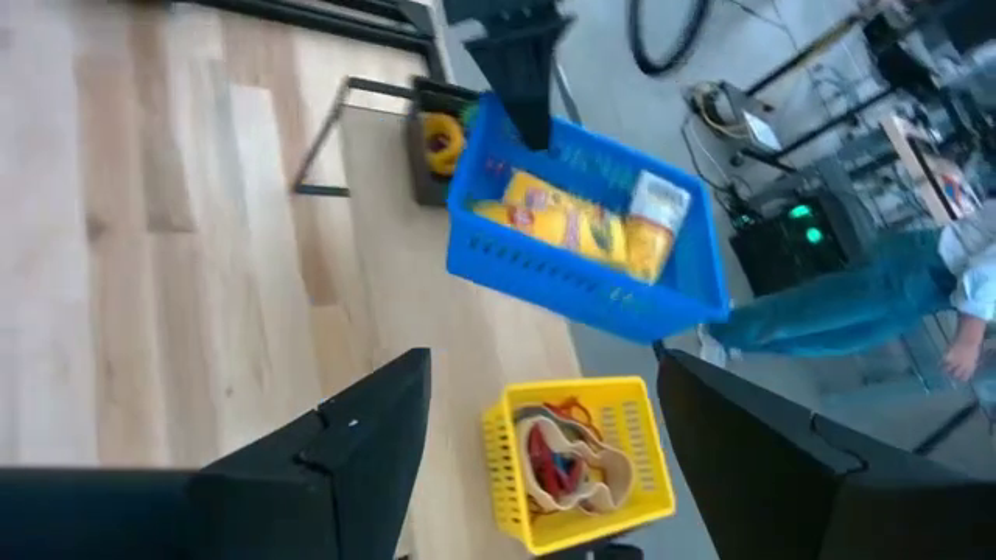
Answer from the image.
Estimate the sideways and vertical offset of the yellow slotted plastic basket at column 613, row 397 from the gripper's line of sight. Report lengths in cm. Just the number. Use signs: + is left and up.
-8.9, -19.3
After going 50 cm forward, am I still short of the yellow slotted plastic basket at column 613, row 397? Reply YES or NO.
NO
